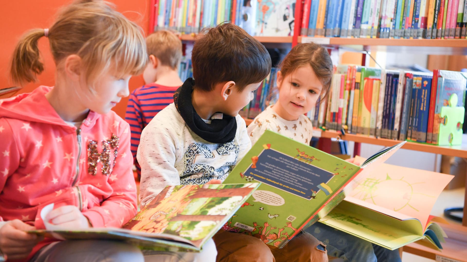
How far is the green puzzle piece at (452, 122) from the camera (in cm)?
161.6
